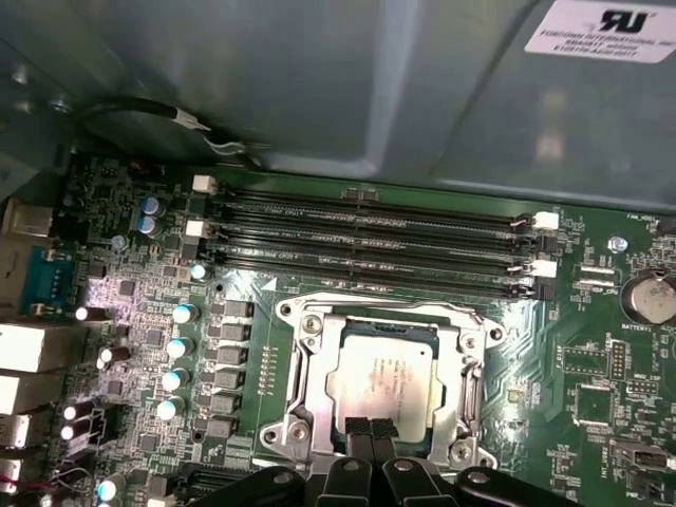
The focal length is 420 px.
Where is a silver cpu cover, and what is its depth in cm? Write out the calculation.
Position in the image: (409, 370)
Edges: (290, 376), (480, 390)
Size in the image = √((480 - 290)² + (390 - 376)²) = 191 px
Physical size ≈ 8.2 cm
Depth = focal length × physical size / size in the image = 420 × 8.2 / 191 = 18.0 cm
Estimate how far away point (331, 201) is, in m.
0.193
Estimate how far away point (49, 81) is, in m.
0.134
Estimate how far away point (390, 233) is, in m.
0.190
